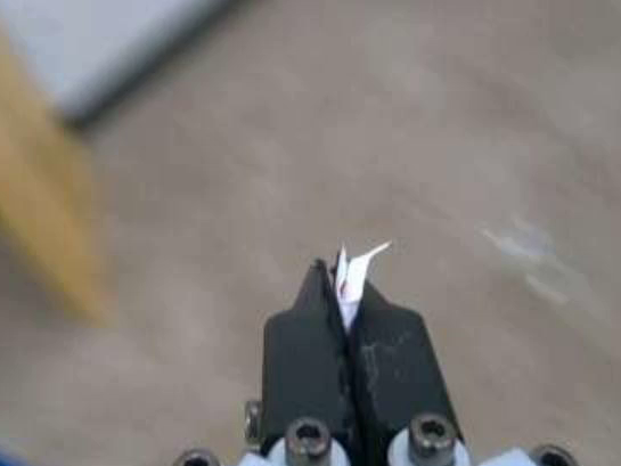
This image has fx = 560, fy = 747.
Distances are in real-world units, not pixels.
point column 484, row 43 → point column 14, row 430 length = 0.79m
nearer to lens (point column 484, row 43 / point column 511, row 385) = point column 511, row 385
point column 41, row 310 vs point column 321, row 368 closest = point column 321, row 368
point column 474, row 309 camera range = 0.61m
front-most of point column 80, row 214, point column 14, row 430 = point column 14, row 430
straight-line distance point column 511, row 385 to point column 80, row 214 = 0.76m
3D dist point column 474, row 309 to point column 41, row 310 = 0.67m
